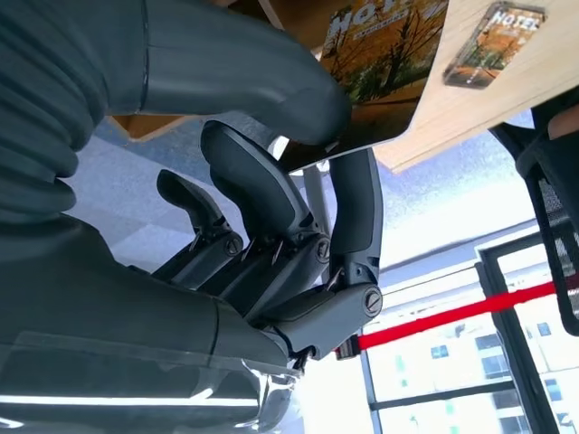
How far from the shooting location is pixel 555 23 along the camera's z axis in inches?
10.69

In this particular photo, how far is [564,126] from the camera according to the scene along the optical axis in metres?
0.417

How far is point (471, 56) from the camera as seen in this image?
0.293m

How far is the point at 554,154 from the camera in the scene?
42.7 cm

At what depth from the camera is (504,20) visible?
265mm

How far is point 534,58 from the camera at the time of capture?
29.9 cm

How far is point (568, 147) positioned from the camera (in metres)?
0.412

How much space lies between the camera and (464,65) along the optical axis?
0.988 feet
